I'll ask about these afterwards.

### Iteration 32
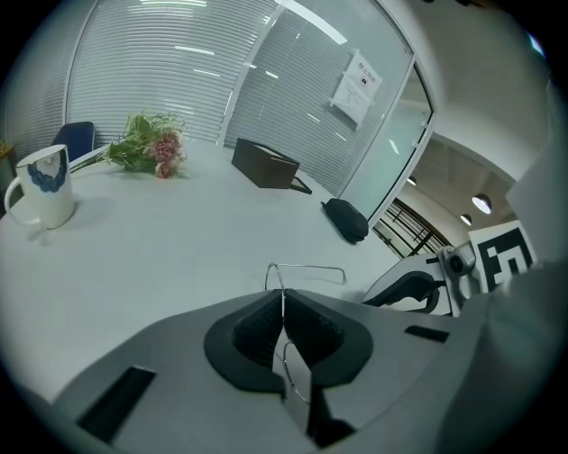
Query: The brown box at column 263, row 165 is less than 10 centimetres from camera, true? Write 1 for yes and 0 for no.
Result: 0
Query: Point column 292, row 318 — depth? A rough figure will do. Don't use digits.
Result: nine centimetres
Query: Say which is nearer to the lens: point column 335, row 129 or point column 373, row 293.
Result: point column 373, row 293
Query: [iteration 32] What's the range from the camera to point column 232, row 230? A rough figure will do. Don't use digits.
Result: twenty centimetres
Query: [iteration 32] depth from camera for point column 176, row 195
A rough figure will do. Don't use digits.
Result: twenty centimetres

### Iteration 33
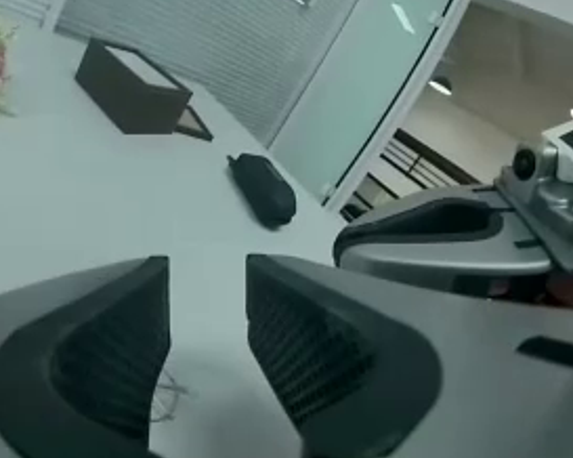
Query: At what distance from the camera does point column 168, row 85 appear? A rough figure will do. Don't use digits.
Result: fifty-two centimetres
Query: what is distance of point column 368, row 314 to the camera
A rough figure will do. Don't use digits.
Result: eight centimetres
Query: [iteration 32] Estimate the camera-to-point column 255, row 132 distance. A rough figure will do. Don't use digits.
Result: sixty-eight centimetres
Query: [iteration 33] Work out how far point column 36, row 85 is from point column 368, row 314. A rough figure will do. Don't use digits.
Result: fifty-eight centimetres
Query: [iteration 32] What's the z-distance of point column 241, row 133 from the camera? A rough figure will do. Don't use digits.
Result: sixty-five centimetres
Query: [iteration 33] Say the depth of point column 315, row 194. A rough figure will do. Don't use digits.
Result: two hundred thirty-five centimetres
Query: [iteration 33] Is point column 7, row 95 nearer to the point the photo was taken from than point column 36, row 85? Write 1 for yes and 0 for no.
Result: 1
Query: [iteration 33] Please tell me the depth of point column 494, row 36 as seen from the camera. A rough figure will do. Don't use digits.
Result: three hundred fifty-nine centimetres
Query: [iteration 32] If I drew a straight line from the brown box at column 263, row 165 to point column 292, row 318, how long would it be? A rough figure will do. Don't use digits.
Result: thirty-five centimetres
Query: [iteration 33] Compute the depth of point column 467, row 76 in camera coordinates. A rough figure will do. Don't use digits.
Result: four hundred centimetres
